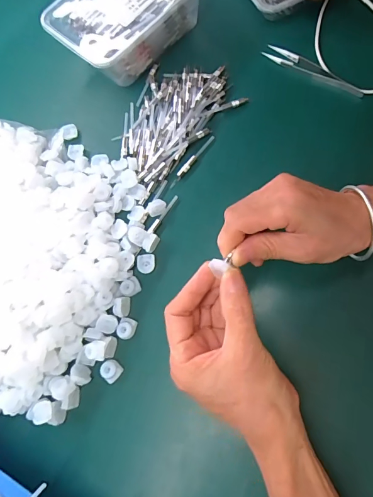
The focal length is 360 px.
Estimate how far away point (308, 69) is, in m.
0.400
